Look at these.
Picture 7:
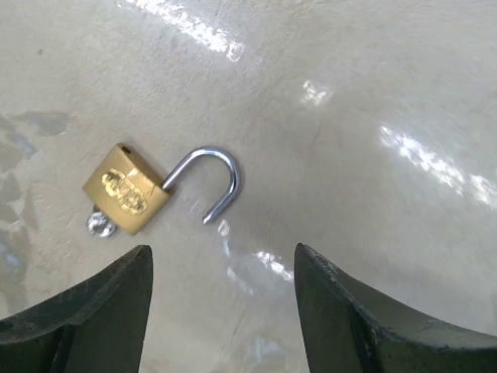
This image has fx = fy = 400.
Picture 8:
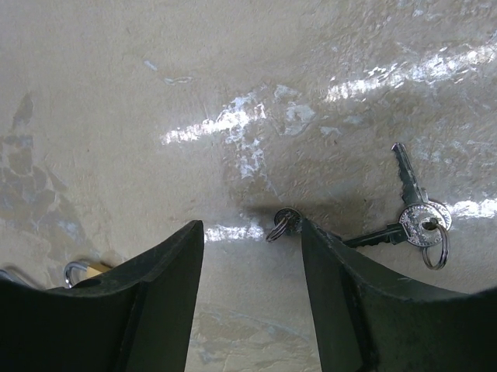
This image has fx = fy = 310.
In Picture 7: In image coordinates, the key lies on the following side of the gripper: left.
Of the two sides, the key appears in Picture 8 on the right.
